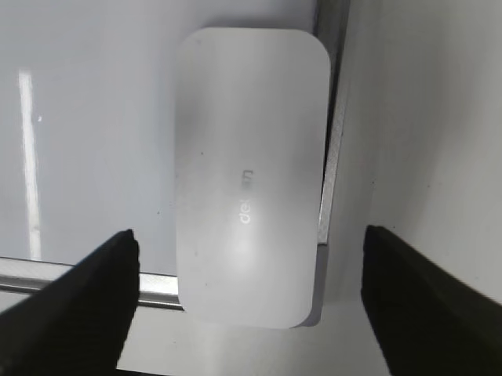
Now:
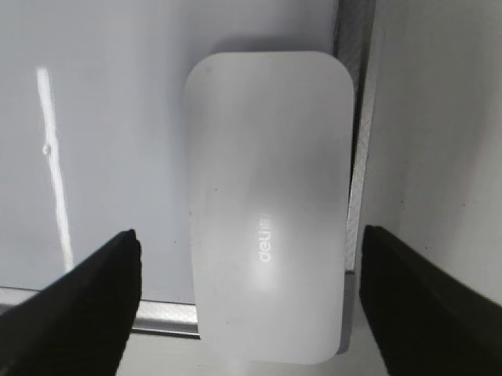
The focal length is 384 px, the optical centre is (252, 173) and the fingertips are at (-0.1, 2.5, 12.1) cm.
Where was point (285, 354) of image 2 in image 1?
[260, 319]
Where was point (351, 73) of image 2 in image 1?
[330, 55]
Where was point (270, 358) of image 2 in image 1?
[245, 322]
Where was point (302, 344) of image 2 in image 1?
[276, 309]
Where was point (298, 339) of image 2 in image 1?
[272, 304]
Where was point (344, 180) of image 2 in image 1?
[320, 157]
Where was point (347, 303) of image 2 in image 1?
[319, 274]
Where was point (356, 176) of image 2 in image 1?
[331, 152]
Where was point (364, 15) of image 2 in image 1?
[341, 4]
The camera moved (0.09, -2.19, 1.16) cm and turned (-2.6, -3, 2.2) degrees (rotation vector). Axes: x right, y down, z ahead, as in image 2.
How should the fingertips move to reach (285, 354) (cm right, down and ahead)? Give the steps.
Match in image 1: (260, 319)
Lens distortion: small
Without the rotation = (260, 319) rotated by (2.6, 3, -2.2) degrees = (285, 299)
Shift in y = 299 − 354 = -55 px
Pixels from centre = 299 − 173 = 126 px
Depth = (focal length × move down − pixels from centre × move ahead) / shift = (384 × (-2.19) − 126 × 1.16) / (-55) = (-840.96 − 146.16) / (-55) = -987.12 / (-55) = 17.9 cm
Right of the camera = (x − centre x) × depth / focal length = (285 − 252) × 17.9 / 384 = 1.5 cm
Down from the camera = (y − centre y) × depth / focal length = (354 − 173) × 17.9 / 384 = 8.4 cm
Offset = (right, down, depth) − fingertips = (1.5, 8.4, 17.9) − (-0.1, 2.5, 12.1) = (1.6, 5.9, 5.8) cm
Between the fingers? no
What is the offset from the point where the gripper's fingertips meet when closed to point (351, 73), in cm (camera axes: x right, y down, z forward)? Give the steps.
Match in image 1: (330, 55)
Lens distortion: small
Without the rotation = (330, 55) rotated by (2.6, 3, -2.2) degrees = (347, 31)
Shift in y = 31 − 73 = -42 px
Pixels from centre = 31 − 173 = -142 px
Depth = (focal length × move down − pixels from centre × move ahead) / shift = (384 × (-2.19) − (-142) × 1.16) / (-42) = (-840.96 − (-164.72)) / (-42) = -676.24 / (-42) = 16.1 cm
Right of the camera = (x − centre x) × depth / focal length = (351 − 252) × 16.1 / 384 = 4.2 cm
Down from the camera = (y − centre y) × depth / focal length = (73 − 173) × 16.1 / 384 = -4.2 cm
Offset = (right, down, depth) − fingertips = (4.2, -4.2, 16.1) − (-0.1, 2.5, 12.1) = (4.3, -6.7, 4.0) cm
Between the fingers? no
